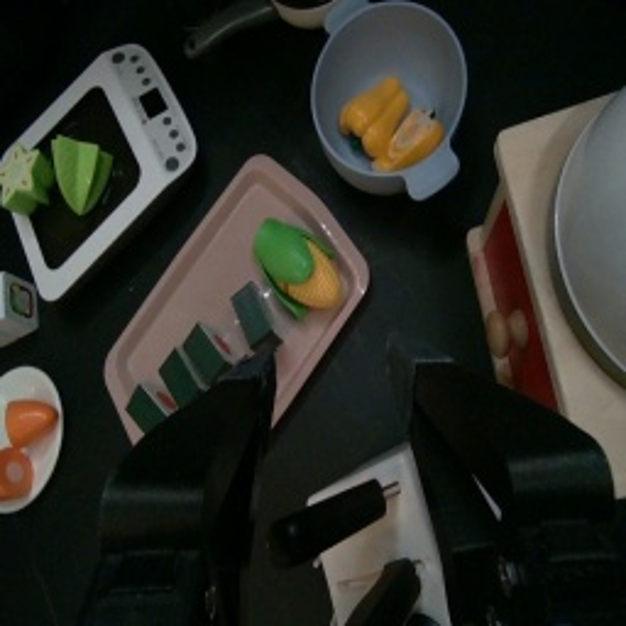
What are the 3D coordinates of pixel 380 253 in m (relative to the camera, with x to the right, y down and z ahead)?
(0.055, -0.037, 0.327)

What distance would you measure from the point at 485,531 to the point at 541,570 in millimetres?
36

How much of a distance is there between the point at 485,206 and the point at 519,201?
13.1 cm

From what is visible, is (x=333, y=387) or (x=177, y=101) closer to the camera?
(x=333, y=387)

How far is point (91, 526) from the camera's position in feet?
1.085

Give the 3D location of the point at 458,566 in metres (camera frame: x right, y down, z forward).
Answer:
(0.038, 0.051, 0.102)

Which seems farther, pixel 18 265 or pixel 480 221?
pixel 18 265

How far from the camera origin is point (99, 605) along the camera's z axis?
6.7cm

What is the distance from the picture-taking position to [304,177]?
35.6cm

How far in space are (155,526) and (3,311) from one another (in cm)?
38.1

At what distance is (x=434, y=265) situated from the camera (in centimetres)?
31.5

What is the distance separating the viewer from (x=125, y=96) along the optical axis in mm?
375

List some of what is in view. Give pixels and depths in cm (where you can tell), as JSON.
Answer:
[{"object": "blue bowl", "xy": [392, 86], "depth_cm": 33.0}, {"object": "white tray", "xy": [370, 534]}, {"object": "pink plate", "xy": [174, 331], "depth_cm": 35.0}]

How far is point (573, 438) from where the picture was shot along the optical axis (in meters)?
0.077

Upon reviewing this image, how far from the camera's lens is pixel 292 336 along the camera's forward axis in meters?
0.327

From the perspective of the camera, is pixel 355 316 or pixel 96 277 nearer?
pixel 355 316

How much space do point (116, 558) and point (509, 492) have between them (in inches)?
2.99

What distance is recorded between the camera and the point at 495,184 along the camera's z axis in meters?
0.318
